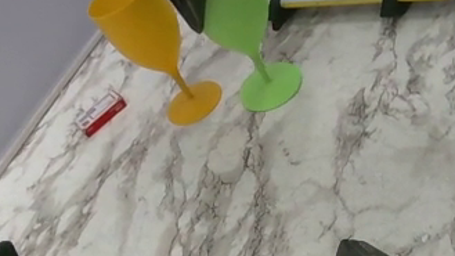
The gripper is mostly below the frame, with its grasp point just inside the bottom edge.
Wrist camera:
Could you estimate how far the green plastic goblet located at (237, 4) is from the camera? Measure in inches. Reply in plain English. Relative to the camera, the green plastic goblet located at (237, 4) sits at a depth of 19.6 inches.
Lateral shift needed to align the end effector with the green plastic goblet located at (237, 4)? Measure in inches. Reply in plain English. I need to move sideways to line up with the green plastic goblet located at (237, 4), and the move is 1.6 inches right.
